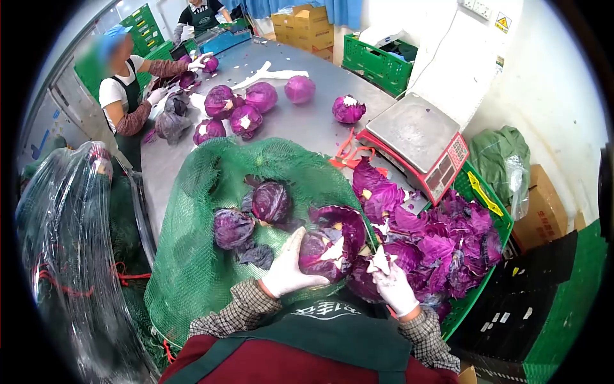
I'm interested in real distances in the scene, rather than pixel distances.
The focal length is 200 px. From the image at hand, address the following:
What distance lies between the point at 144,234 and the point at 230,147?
1.540 ft

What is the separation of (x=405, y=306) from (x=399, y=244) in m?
0.20

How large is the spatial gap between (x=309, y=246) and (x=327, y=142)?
0.38m

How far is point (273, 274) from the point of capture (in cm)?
35.8

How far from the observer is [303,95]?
2.177 ft

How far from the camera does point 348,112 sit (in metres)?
0.60

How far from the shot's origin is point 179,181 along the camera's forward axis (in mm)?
477

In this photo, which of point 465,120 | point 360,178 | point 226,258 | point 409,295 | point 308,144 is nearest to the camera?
point 409,295

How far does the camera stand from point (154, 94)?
71.5cm

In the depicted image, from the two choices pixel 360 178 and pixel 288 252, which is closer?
pixel 288 252

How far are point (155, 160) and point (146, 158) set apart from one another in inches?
4.71

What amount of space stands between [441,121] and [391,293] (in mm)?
552

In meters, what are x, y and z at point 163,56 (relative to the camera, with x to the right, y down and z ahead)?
(-1.405, -1.275, 1.067)

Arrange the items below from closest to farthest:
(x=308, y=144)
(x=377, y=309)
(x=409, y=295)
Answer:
1. (x=409, y=295)
2. (x=377, y=309)
3. (x=308, y=144)

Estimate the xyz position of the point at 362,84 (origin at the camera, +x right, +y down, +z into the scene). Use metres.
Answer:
(0.220, -0.497, 0.774)

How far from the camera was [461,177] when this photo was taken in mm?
723

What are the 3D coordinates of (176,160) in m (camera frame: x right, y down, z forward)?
(-0.597, -0.145, 0.684)

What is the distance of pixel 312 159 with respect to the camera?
1.525 feet

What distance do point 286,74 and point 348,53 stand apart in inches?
32.54

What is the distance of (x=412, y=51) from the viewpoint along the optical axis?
1.13 m

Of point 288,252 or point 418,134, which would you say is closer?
point 288,252

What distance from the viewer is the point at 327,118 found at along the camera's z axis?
2.257 feet

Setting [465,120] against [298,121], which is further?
[465,120]
